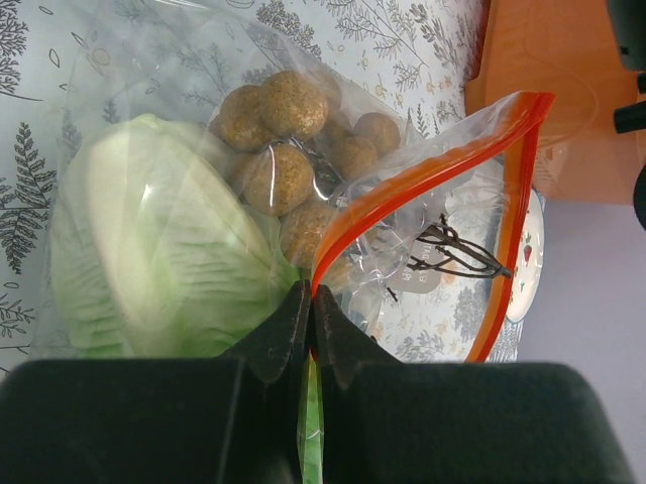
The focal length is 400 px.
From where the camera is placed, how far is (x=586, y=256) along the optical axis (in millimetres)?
703

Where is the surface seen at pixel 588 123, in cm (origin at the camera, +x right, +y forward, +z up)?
(26.2, 37.4, 11.7)

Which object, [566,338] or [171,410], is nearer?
[171,410]

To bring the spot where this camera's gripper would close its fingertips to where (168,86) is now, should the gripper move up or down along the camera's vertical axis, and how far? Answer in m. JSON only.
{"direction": "up", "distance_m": 0.100}

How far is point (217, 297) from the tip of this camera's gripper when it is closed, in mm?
40

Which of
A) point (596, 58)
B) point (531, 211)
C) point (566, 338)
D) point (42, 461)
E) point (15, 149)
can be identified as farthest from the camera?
point (566, 338)

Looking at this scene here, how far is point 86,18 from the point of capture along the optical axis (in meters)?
0.174

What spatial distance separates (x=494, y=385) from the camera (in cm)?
3.2

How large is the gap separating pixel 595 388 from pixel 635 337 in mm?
104

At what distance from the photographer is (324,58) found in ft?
0.927

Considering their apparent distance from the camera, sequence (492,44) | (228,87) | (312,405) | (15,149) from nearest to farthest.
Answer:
(312,405), (15,149), (228,87), (492,44)

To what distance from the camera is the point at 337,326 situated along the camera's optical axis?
3.90 inches

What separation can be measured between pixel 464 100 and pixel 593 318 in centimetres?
47.6

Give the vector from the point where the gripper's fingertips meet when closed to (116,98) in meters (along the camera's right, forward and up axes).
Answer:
(-0.093, 0.036, 0.088)

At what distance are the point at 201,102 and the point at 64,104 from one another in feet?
0.223

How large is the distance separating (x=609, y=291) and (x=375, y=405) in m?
0.809

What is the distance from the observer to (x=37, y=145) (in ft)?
0.541

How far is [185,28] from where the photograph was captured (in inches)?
8.12

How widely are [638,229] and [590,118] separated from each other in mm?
428

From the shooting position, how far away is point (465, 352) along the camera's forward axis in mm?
515

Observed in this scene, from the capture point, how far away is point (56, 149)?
169 mm

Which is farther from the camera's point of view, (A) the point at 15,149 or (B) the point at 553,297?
(B) the point at 553,297

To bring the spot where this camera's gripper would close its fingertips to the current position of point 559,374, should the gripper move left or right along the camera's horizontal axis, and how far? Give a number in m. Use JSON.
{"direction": "right", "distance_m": 0.022}

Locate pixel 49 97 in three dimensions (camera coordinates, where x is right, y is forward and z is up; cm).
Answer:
(-11.3, 16.6, 6.3)

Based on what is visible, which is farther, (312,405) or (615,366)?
(615,366)

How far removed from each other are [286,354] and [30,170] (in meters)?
0.150

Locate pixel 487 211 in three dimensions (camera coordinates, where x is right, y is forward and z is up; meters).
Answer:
(0.229, 0.525, 0.046)
